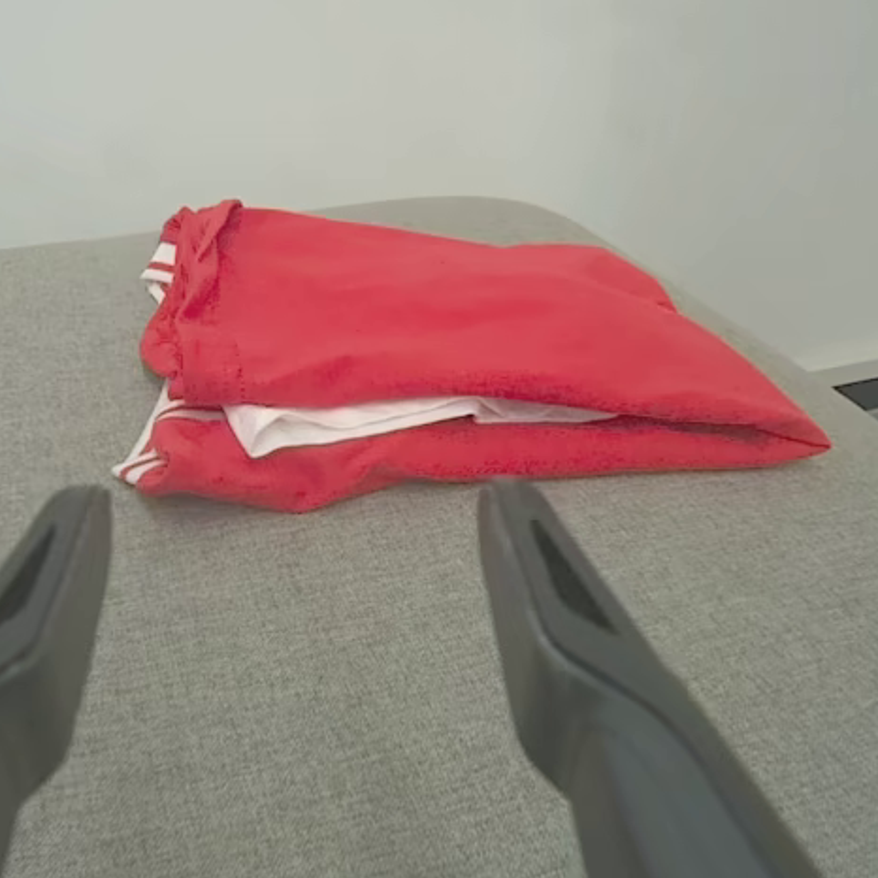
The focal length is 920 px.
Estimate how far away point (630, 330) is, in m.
0.322
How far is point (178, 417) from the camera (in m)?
0.284
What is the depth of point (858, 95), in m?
0.741
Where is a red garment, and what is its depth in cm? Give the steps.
Position in the image: (321, 313)
Edge pixels: (142, 342), (813, 422)
Size in the image = √((813 - 142)² + (422 - 342)²) = 676 px
Physical size ≈ 22.6 cm
Distance = focal length × physical size / size in the image = 920 × 22.6 / 676 = 30.8 cm
